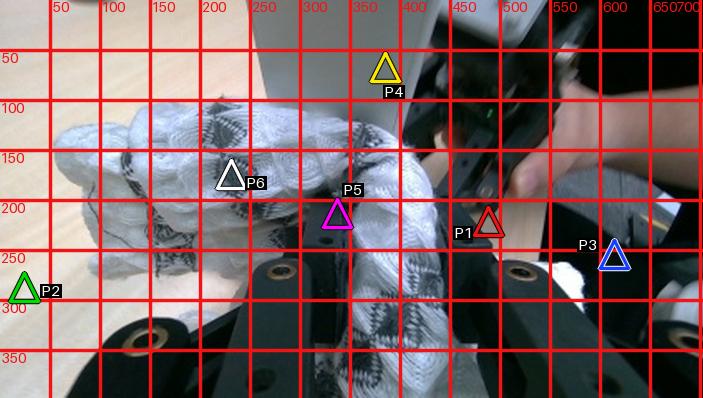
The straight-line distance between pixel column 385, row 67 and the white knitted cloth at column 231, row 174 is 50 mm.
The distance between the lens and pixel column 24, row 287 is 177 mm.
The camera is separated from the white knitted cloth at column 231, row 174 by 99 mm.
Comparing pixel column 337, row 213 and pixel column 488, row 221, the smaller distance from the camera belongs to pixel column 337, row 213.
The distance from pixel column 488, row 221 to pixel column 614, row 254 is 168 mm.
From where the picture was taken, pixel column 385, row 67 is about 88 mm away.
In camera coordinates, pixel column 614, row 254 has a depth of 335 mm.
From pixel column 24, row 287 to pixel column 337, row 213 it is 184 mm.
